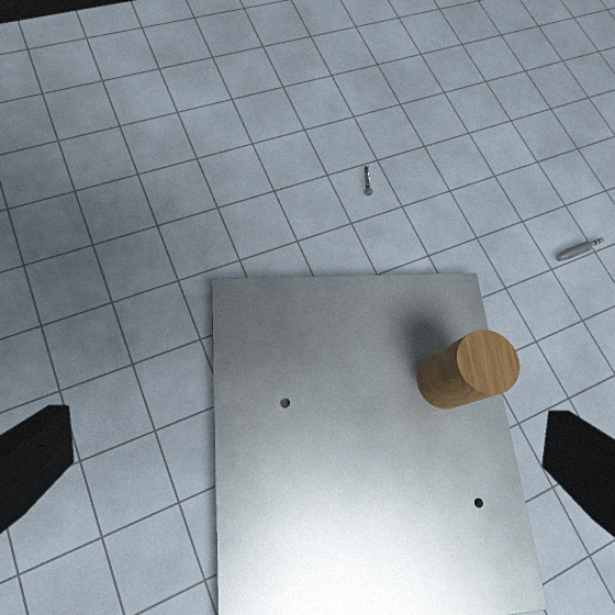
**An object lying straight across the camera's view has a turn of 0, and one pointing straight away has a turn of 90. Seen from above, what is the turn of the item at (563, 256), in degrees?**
24

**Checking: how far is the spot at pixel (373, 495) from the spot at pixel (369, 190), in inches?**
7.5

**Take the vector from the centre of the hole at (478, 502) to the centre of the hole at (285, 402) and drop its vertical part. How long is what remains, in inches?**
4.6

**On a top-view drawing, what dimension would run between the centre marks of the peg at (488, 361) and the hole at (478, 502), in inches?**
2.6

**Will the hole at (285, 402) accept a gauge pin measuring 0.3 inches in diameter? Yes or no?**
No

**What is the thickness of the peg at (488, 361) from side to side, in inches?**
1.2

